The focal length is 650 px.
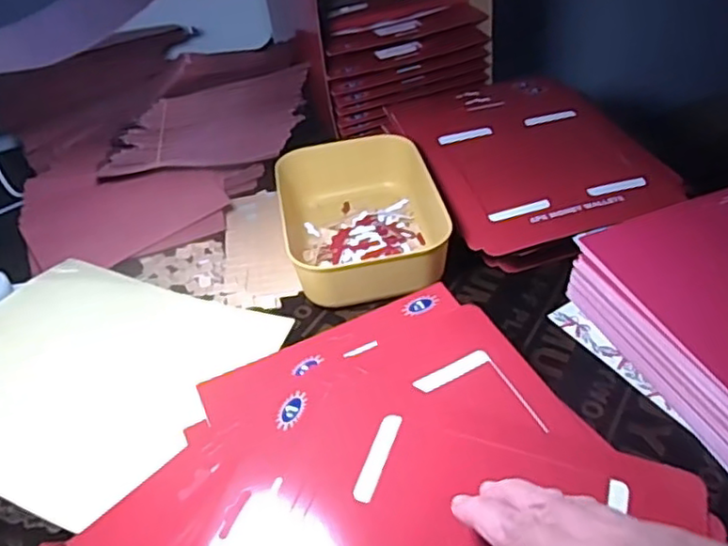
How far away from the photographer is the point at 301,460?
0.391 metres

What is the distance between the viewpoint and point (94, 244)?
642mm

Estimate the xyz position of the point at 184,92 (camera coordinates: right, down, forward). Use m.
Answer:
(-0.188, -0.190, 0.685)

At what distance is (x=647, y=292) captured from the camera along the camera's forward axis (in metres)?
0.482

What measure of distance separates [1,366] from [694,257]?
51.5 cm

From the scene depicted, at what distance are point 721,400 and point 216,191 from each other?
49.0 cm

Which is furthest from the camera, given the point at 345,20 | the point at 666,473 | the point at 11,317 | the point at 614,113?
the point at 614,113

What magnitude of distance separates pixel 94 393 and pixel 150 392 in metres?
0.039

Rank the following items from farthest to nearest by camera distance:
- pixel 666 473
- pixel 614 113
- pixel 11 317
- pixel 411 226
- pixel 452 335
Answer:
pixel 614 113 → pixel 411 226 → pixel 11 317 → pixel 452 335 → pixel 666 473

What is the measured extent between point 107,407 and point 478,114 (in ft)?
1.562

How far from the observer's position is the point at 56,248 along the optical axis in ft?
2.087

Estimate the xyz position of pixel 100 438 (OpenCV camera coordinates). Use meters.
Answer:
(-0.186, 0.117, 0.471)

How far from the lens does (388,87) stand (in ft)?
2.472

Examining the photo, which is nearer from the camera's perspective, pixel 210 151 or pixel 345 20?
pixel 210 151

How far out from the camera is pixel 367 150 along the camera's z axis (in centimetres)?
66.9

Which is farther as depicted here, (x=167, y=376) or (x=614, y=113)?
(x=614, y=113)

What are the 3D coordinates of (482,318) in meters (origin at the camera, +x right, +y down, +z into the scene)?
(0.087, 0.033, 0.472)

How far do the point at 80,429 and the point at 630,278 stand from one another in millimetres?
420

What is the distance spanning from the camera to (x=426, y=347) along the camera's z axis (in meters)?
0.457

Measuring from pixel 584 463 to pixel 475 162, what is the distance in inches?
13.90

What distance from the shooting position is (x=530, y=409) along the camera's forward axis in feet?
1.351

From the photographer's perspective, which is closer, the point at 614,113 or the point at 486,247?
the point at 486,247

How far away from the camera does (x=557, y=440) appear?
39.1 centimetres
